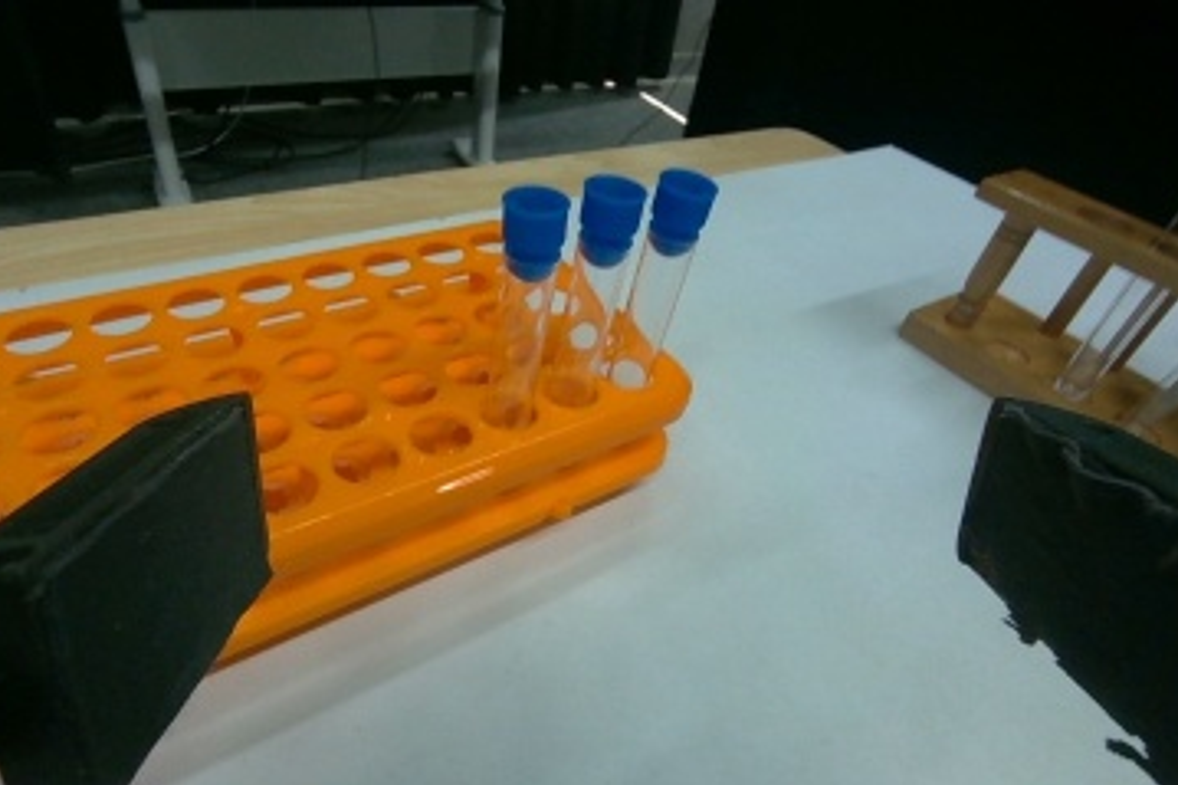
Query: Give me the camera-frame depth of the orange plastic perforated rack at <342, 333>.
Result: 232 mm.
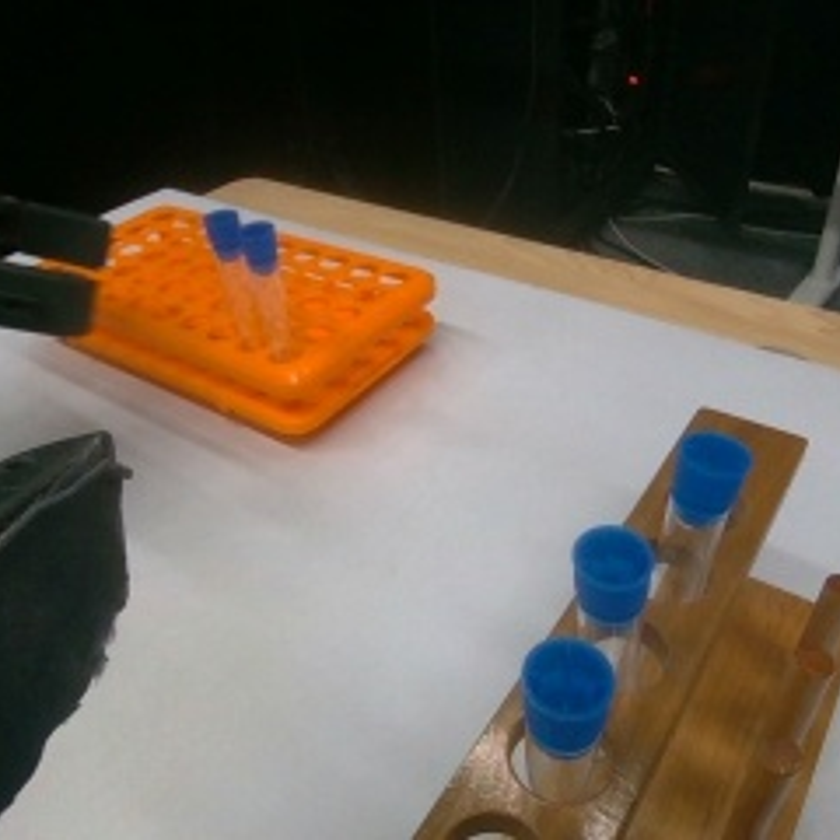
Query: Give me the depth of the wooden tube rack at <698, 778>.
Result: 226 mm.
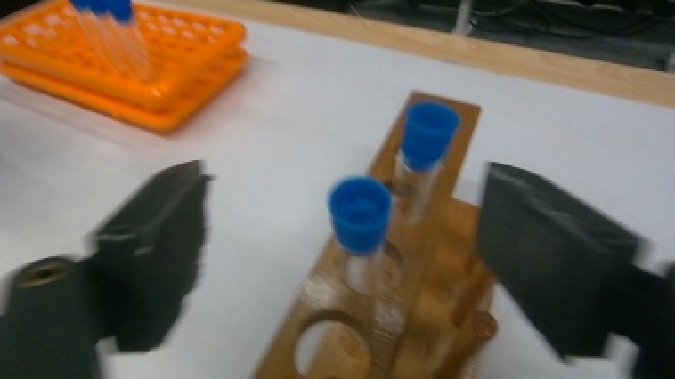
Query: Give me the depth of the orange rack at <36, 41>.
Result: 359 mm.
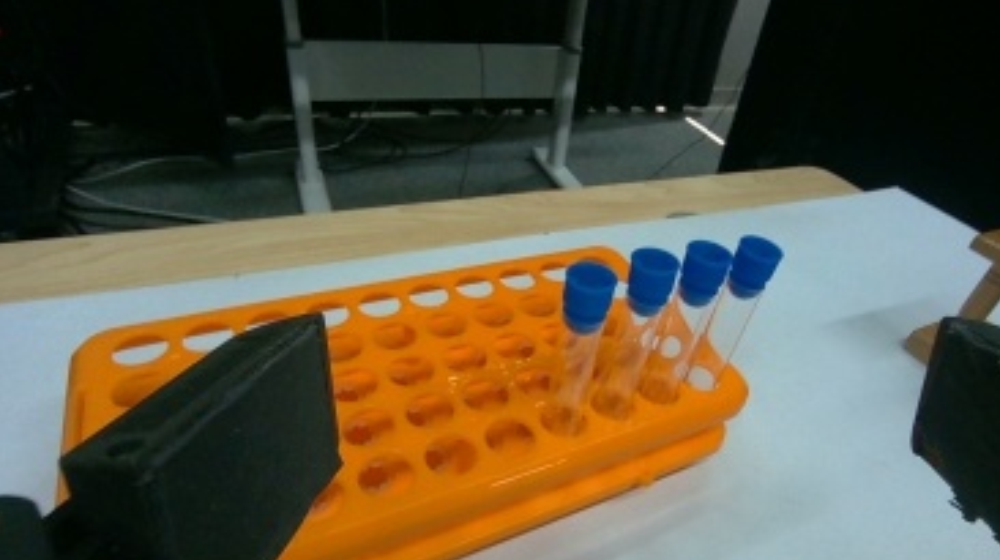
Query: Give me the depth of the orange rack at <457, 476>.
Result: 201 mm.
